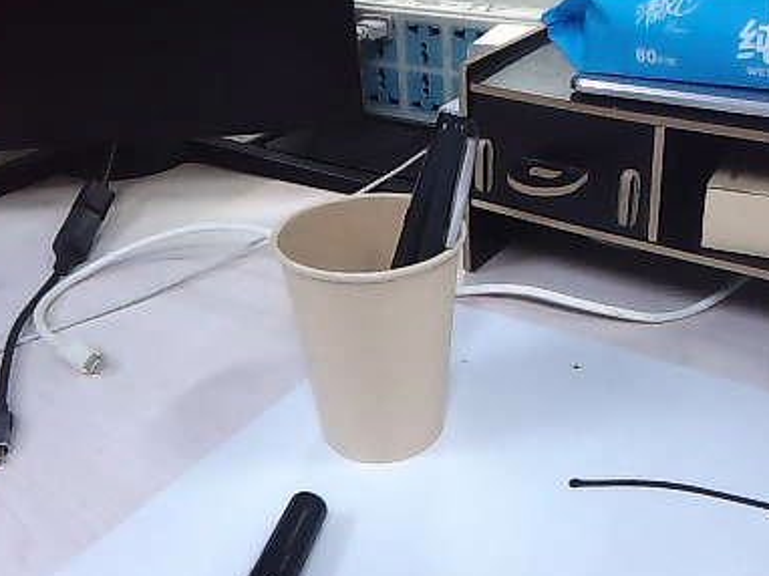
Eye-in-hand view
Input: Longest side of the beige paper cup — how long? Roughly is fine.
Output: 0.11 meters.
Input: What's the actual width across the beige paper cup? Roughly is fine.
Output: 0.06 meters.
